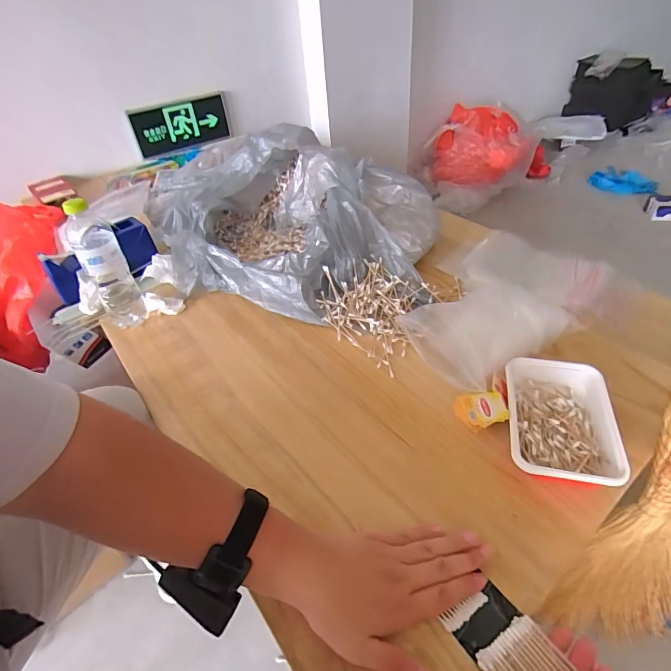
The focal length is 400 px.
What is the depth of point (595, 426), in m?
0.472
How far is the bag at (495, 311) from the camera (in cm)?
67.4
